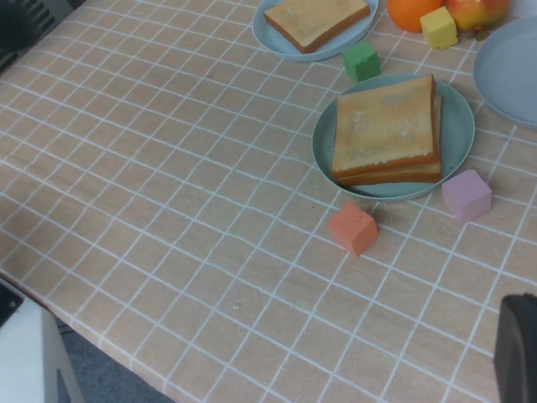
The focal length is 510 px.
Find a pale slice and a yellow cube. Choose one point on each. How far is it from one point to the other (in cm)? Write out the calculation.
Pale slice: pixel (384, 140), depth ≈ 54.8 cm
Yellow cube: pixel (437, 21), depth ≈ 64.6 cm
Gap across the image ≈ 18.1 cm
Depth gap = 64.6 − 54.8 = 9.8 cm
Distance = √(gap across the image² + depth gap²) = √(18.1² + 9.8²) = 20.6 cm
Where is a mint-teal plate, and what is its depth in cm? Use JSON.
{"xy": [459, 126], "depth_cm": 58.3}
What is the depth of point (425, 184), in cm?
55.4
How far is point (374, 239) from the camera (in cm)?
53.5
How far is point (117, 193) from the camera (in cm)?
65.3
